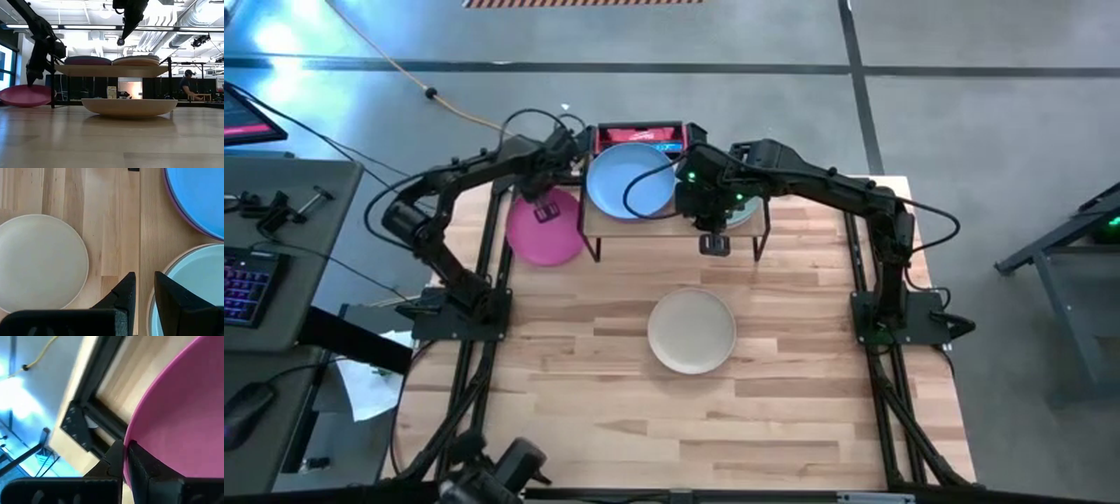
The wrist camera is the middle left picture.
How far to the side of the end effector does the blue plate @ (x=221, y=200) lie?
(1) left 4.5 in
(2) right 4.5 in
(2)
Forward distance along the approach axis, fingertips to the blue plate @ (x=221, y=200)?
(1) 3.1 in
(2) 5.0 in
(2)
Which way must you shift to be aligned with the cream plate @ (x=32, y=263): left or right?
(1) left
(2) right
(1)
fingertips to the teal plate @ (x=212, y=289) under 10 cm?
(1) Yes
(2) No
(2)
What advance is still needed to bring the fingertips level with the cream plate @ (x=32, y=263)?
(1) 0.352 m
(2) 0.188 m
(2)
